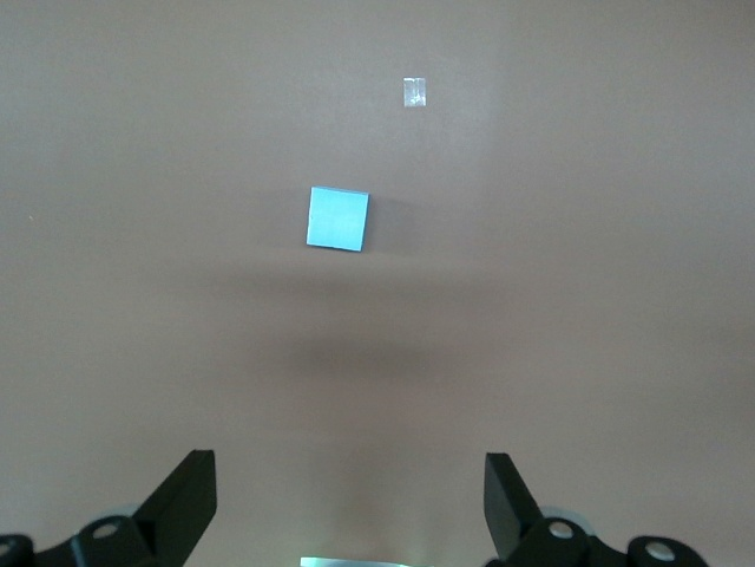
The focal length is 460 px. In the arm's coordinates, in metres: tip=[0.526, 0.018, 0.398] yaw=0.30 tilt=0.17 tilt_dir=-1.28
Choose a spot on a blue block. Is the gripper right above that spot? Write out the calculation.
Blue block: at (336, 209)
Where the gripper would land: (373, 255)
Gap right in the image ≈ -0.037 m
Gap up in the image ≈ 0.057 m
Image right, in the arm's axes = (cos(yaw), sin(yaw)) = (cos(0.30), sin(0.30)) = (0.955, 0.296)
Image up, in the arm's axes = (-sin(yaw), cos(yaw)) = (-0.296, 0.955)
Move = gap right × image right + gap up × image up = -0.037 × (0.955, 0.296) + 0.057 × (-0.296, 0.955) = (-0.052, 0.043) m
Target = tip + move = (0.526, 0.018) + (-0.052, 0.043) = (0.474, 0.061) m
Distance to move = √((-0.052)² + 0.043²) = 0.067 m
Lined up (within 0.02 m)? 0.067 ≥ 0.02, so no
